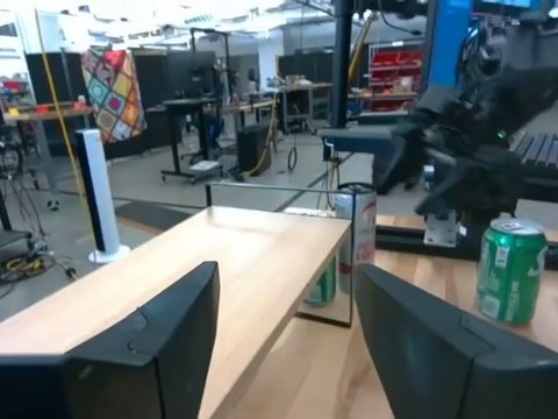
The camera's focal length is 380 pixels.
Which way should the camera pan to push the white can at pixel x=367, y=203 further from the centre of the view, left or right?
left
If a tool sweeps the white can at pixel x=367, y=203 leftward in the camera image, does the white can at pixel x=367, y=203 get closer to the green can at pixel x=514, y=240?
no
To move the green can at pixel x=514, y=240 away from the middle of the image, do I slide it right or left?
right
